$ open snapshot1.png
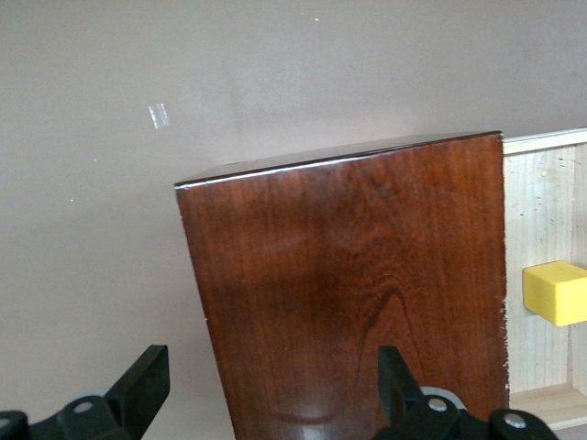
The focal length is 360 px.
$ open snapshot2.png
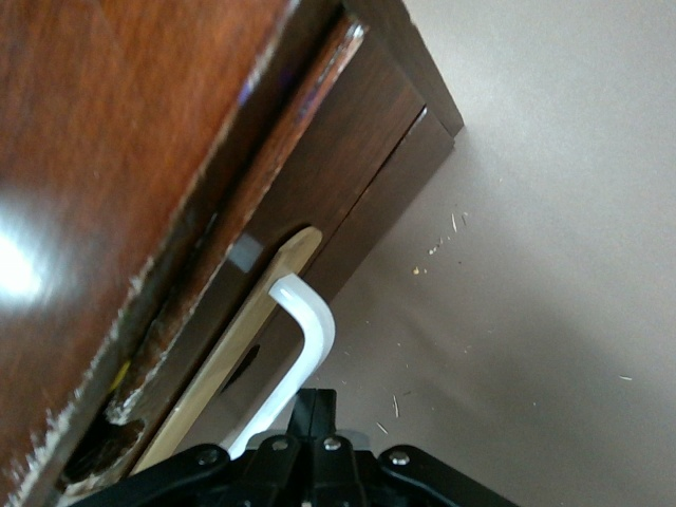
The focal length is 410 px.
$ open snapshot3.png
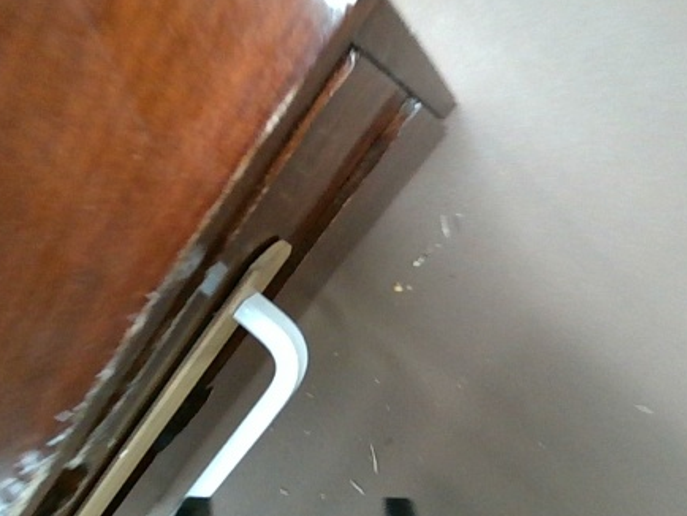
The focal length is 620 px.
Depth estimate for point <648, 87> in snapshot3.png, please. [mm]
around 301 millimetres

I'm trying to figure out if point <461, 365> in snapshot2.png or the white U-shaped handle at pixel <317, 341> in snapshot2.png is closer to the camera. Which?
the white U-shaped handle at pixel <317, 341> in snapshot2.png

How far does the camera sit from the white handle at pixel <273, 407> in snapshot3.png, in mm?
around 200 millimetres

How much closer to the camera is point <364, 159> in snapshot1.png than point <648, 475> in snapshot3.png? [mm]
49 millimetres

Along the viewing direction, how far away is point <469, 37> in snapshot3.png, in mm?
around 318 millimetres

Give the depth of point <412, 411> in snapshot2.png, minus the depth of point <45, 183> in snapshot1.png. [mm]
-162 millimetres

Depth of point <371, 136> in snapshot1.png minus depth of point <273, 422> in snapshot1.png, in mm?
around 157 millimetres

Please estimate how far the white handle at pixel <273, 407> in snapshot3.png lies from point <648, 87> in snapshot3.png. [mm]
around 236 millimetres

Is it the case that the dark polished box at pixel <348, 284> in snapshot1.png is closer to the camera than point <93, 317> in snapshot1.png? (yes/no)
yes

